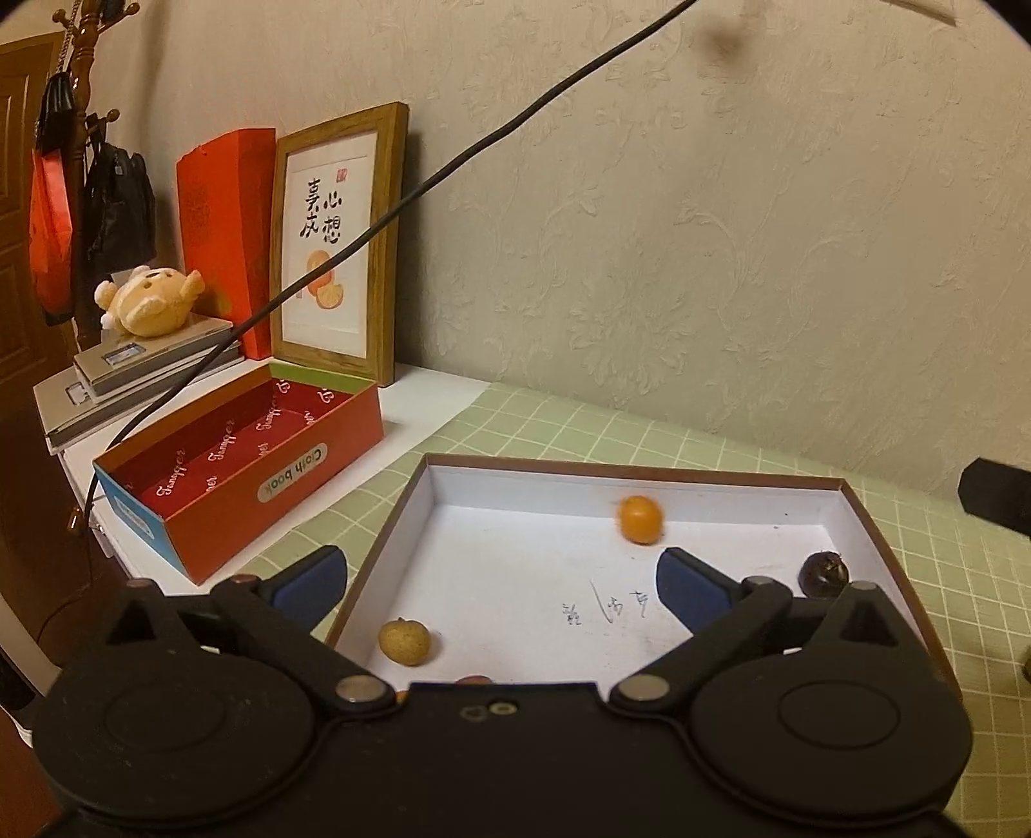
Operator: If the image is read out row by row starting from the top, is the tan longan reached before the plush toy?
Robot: No
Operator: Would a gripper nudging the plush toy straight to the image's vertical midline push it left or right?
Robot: Right
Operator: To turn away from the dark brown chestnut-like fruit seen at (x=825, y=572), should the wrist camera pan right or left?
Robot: Left
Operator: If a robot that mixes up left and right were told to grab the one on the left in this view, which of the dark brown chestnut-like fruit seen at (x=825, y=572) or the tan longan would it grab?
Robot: The dark brown chestnut-like fruit
